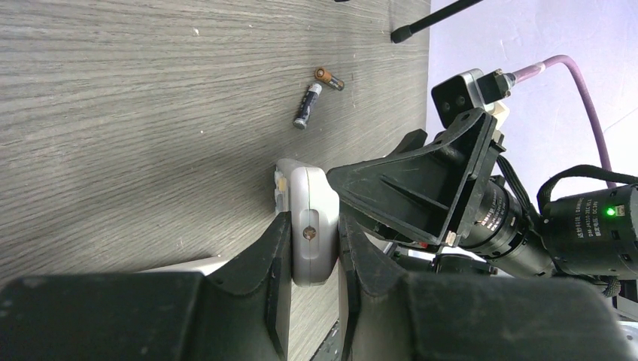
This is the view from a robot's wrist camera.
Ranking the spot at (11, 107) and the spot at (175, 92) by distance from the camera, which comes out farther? My answer is the spot at (175, 92).
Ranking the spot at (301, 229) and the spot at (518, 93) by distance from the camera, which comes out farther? My answer is the spot at (518, 93).
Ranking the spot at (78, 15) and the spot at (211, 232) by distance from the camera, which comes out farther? My answer is the spot at (211, 232).
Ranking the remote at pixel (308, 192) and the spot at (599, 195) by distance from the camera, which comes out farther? My answer is the spot at (599, 195).
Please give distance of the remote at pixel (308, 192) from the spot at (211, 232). They're about 4.0 in apart.
